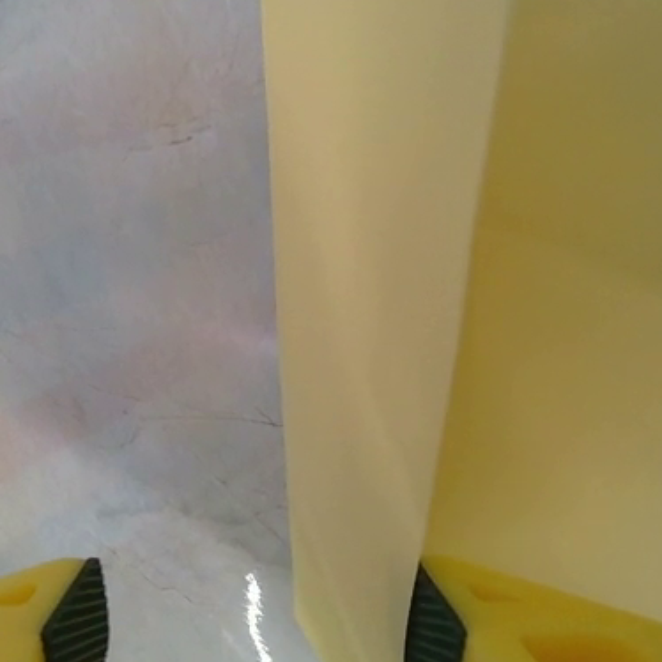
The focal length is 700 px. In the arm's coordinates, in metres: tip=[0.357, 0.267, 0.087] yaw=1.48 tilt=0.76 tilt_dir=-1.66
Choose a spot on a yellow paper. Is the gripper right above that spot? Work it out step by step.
Yellow paper: pixel (643, 158)
Spot straight below the gripper: (496, 386)
Gap right in the picture ≈ 0.018 m
Gap up in the picture ≈ 0.048 m
Picture right, in the arm's axes = (cos(yaw), sin(yaw)) = (cos(1.48), sin(1.48)) = (0.091, 0.996)
Picture up, in the arm's axes = (-sin(yaw), cos(yaw)) = (-0.996, 0.091)
Move = gap right * picture right + gap up * picture up = 0.018 * (0.091, 0.996) + 0.048 * (-0.996, 0.091) = (-0.046, 0.022) m
Target = tip + move = (0.357, 0.267) + (-0.046, 0.022) = (0.311, 0.289) m
Length of the move = sqrt((-0.046)^2 + 0.022^2) = 0.051 m
Lined up (within 0.02 m)? 0.051 >= 0.02, so no
